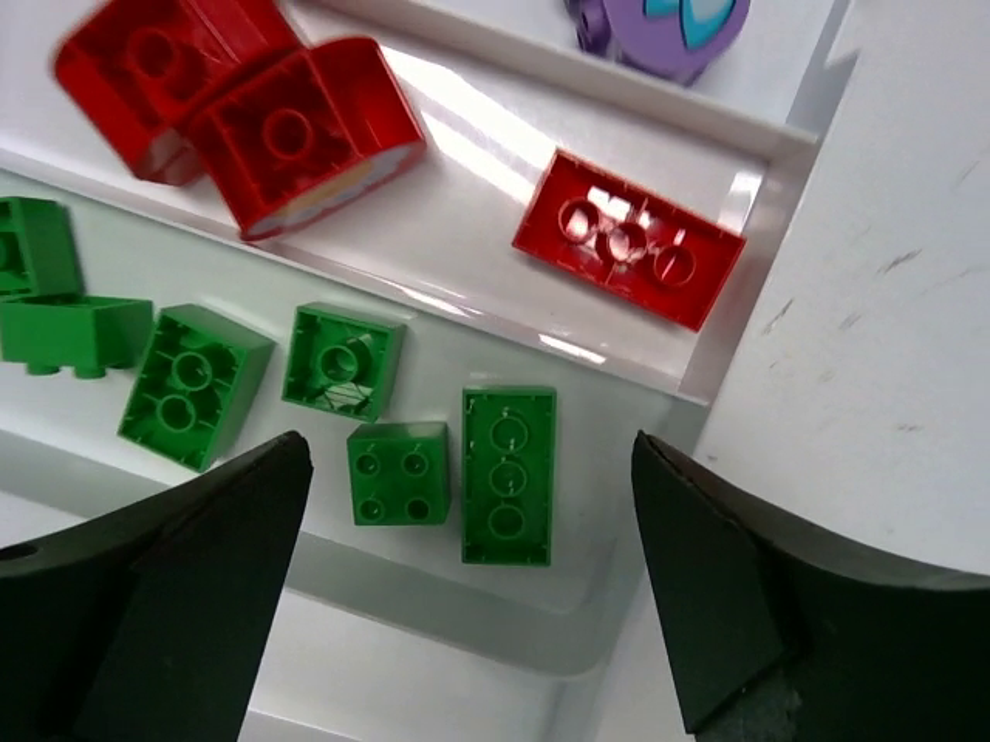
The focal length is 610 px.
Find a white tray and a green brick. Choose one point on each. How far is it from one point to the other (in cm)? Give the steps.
White tray: at (424, 243), depth ≈ 20.7 cm
Green brick: at (511, 421), depth ≈ 20.8 cm
Gap in the image plane ≈ 6.7 cm
Depth gap = 20.8 - 20.7 = 0.1 cm
Straight-line distance = sqrt(gap in the image plane^2 + depth gap^2) = sqrt(6.7^2 + 0.1^2) = 6.7 cm
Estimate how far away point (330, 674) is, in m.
0.247
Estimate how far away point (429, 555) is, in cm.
23.1
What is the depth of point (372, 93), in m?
0.169
